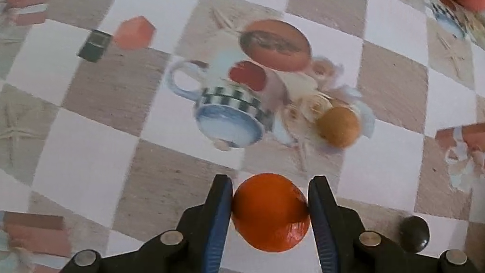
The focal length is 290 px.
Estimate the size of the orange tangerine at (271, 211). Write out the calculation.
Physical size ≈ 3.1 cm
Edges: (244, 239), (297, 186)
Apparent size = √((297 - 244)² + (239 - 186)²) = 75 px
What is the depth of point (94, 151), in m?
0.160
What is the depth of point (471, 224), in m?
0.189
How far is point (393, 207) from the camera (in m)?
0.183
